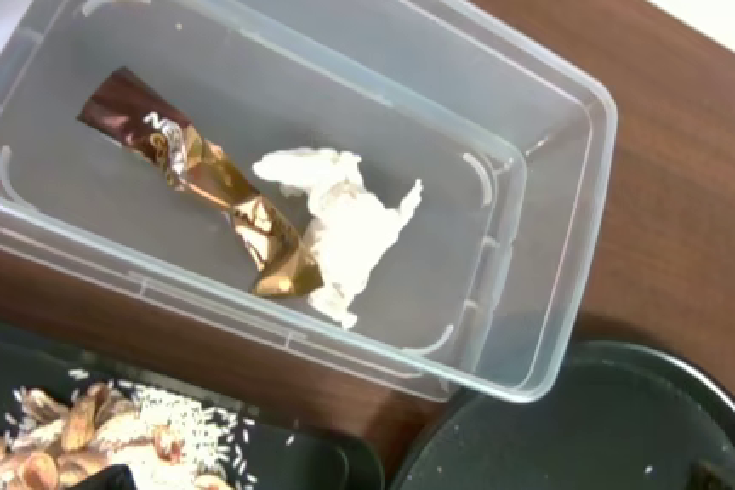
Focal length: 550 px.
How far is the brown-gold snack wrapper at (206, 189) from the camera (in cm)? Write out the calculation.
Real size ≈ 14.5 cm
Endpoints: (101, 85), (309, 291)
Size in the image = √((309 − 101)² + (291 − 85)²) = 293 px
Distance from the camera = focal length × real size ÷ size in the image = 550 × 14.5 ÷ 293 = 27.2 cm
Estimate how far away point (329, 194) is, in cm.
31.1
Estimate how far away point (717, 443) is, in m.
0.431
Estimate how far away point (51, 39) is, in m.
0.310
